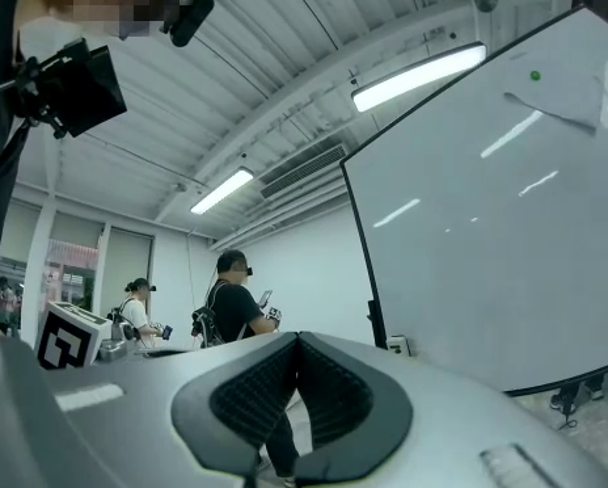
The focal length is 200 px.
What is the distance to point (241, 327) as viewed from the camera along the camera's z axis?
1.060 meters

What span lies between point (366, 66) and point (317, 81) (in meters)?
0.471

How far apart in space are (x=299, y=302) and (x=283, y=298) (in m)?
0.318

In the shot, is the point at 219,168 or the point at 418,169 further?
the point at 219,168

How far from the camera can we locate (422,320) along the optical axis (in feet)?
1.664

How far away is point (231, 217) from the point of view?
11.237 ft

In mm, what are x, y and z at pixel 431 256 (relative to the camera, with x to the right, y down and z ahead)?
(363, 38, 509)

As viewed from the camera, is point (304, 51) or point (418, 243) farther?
point (304, 51)

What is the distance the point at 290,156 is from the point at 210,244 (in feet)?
9.366

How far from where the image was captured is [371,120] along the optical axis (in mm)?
1820

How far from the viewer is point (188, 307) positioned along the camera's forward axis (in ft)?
10.610

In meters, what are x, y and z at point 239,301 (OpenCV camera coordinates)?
(-0.372, 0.331, 1.087)

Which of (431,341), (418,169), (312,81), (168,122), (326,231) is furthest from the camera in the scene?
(326,231)

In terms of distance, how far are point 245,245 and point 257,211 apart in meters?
0.980

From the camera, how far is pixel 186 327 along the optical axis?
3100 millimetres

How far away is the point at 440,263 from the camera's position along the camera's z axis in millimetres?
486

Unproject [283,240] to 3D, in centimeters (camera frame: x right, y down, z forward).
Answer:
(-34.7, -5.5, 336.4)

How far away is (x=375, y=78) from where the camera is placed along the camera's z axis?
134.8cm

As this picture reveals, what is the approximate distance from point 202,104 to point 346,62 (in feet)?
4.179

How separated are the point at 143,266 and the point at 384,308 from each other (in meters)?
3.926

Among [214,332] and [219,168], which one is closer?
[214,332]

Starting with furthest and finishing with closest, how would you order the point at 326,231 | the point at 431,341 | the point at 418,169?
the point at 326,231 > the point at 418,169 > the point at 431,341

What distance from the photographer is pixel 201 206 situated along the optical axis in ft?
8.190
